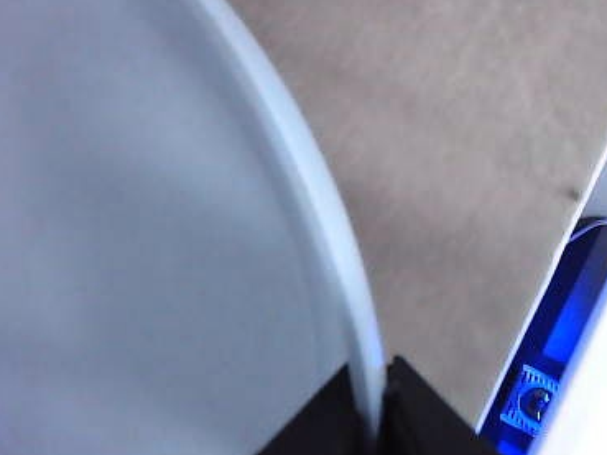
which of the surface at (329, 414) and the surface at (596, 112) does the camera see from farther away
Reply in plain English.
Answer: I think the surface at (596, 112).
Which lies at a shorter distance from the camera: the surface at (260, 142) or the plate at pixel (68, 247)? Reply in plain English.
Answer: The nearer one is the surface at (260, 142).
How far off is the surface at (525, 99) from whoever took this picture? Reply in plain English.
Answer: That's 14.3 inches.
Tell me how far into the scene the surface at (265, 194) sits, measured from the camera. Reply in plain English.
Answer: Looks like 5.6 inches.
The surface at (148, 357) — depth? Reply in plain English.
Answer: Looks like 7.0 inches.
